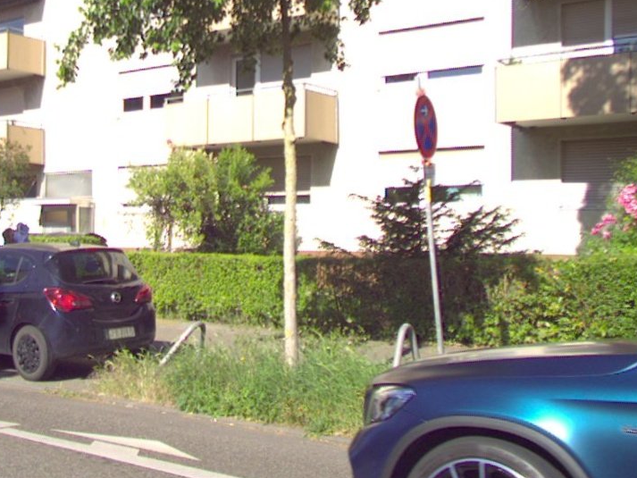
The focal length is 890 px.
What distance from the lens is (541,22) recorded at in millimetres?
19285

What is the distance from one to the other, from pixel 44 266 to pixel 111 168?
16199 mm

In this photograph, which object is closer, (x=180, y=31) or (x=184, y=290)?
(x=180, y=31)

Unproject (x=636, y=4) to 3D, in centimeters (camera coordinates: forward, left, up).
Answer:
(1852, -596, 441)

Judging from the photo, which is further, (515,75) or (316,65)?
(316,65)

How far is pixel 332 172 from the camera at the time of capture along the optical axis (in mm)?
21661

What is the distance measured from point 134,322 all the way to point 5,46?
18.2 meters

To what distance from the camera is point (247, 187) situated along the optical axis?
2046 centimetres

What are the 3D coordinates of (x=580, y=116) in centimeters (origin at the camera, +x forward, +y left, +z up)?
(1741, -464, 219)

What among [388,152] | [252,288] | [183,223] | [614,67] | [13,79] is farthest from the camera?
[13,79]

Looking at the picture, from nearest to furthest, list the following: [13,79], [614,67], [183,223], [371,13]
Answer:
1. [371,13]
2. [614,67]
3. [183,223]
4. [13,79]

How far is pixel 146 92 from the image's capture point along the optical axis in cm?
2477

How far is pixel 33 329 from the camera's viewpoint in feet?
30.7

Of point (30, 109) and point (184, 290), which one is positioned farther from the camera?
point (30, 109)

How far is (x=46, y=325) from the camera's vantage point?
9.26 meters

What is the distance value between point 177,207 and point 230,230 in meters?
1.83

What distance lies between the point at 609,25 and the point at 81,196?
1489 cm

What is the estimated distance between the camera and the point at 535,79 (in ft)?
58.1

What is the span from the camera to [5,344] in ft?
31.3

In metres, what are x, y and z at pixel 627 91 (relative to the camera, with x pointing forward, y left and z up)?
(16.91, -5.29, 2.53)

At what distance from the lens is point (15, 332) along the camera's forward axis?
9.51m

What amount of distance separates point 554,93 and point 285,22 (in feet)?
30.6

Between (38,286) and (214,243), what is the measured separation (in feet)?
35.1
